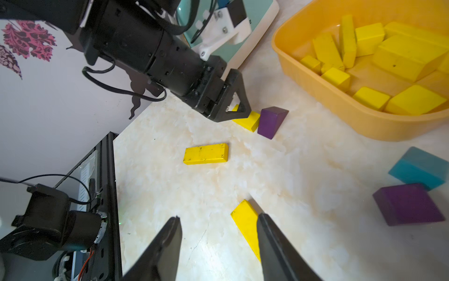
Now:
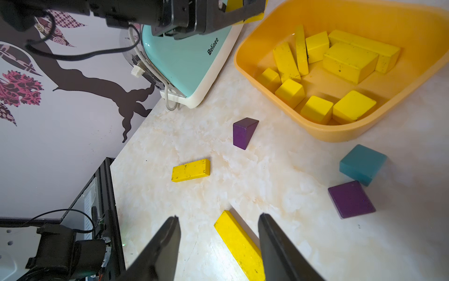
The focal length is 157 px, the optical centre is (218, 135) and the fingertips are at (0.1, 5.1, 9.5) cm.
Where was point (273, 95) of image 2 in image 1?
[321, 78]
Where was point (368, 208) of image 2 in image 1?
[434, 215]
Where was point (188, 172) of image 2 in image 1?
[203, 155]
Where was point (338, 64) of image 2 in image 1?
[394, 58]
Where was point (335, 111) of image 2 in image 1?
[391, 106]
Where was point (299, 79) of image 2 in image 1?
[344, 70]
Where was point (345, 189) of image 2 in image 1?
[403, 191]
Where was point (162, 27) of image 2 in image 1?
out of view
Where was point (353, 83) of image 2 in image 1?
[410, 81]
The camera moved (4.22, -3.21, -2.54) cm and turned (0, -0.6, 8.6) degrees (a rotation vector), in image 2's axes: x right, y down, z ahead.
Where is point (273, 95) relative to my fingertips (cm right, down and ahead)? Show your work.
Match in image 1: (321, 78)
Lens distortion: small
Without the rotation = (321, 78) rotated by (0, 0.6, -8.6) degrees = (314, 63)
Parallax in x = 314 − 273 = 41 px
Pixels from centre = 314 − 218 = 96 px
Depth = (focal length × move right − pixels from centre × move ahead) / parallax = (157 × 4.22 − 96 × (-2.54)) / 41 = (662.54 − (-243.84)) / 41 = 906.38 / 41 = 22.1 cm
Right of the camera ≈ 7.7 cm
Down from the camera ≈ -5.2 cm
From the fingertips = (right, down, depth) − fingertips = (7.7, -5.2, 22.1) − (0.1, 5.1, 9.5) = (7.6, -10.3, 12.6) cm
If I closed now, would that point be between the fingertips? no
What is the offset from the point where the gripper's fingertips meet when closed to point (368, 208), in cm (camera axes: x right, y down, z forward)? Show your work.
Match in image 1: (434, 215)
Lens distortion: small
Without the rotation = (434, 215) rotated by (0, 0.6, -8.6) degrees = (449, 182)
Parallax in x = 449 − 368 = 81 px
Pixels from centre = 449 − 218 = 231 px
Depth = (focal length × move right − pixels from centre × move ahead) / parallax = (157 × 4.22 − 231 × (-2.54)) / 81 = (662.54 − (-586.74)) / 81 = 1249.28 / 81 = 15.4 cm
Right of the camera ≈ 14.7 cm
Down from the camera ≈ 6.7 cm
From the fingertips = (right, down, depth) − fingertips = (14.7, 6.7, 15.4) − (0.1, 5.1, 9.5) = (14.6, 1.6, 5.9) cm
If I closed now, would that point be between the fingertips? no
